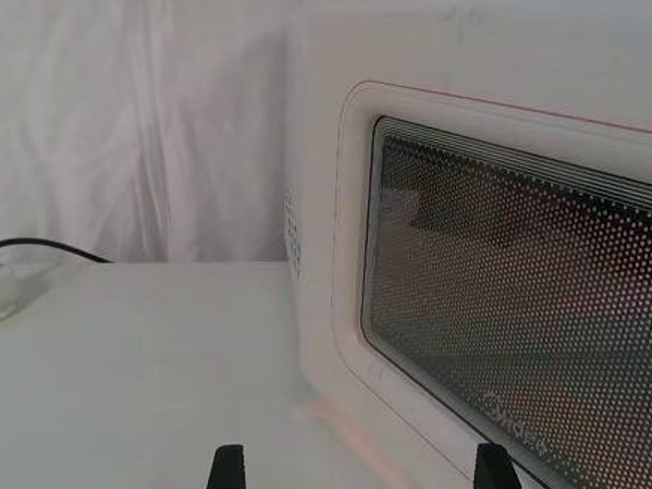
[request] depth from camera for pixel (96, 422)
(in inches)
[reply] about 14.4 in
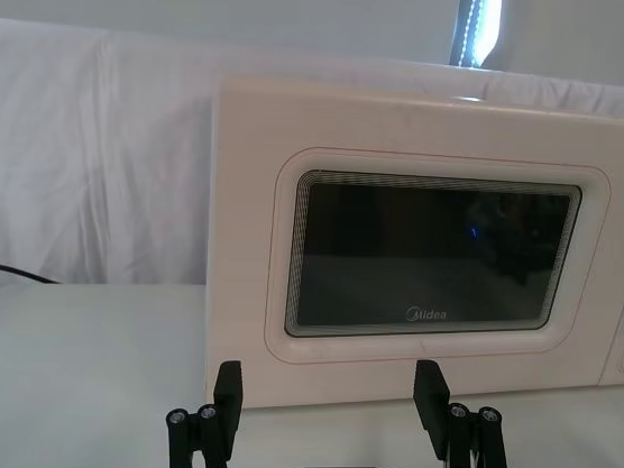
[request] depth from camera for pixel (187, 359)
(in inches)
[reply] about 16.1 in
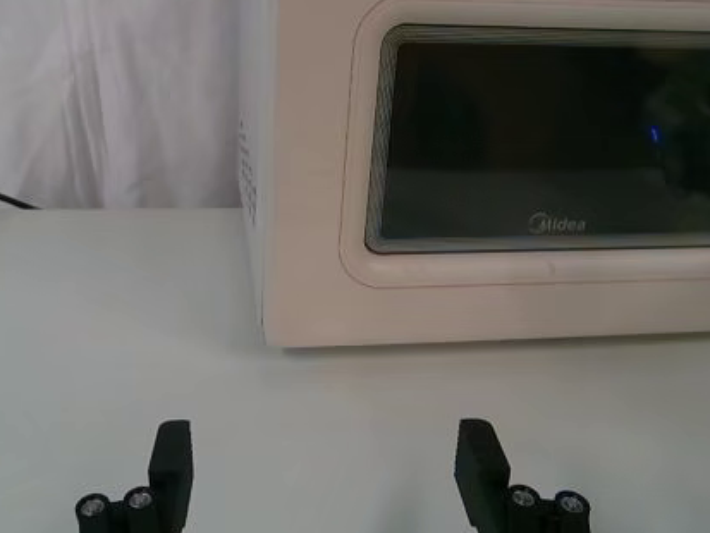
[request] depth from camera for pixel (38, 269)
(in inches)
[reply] about 19.1 in
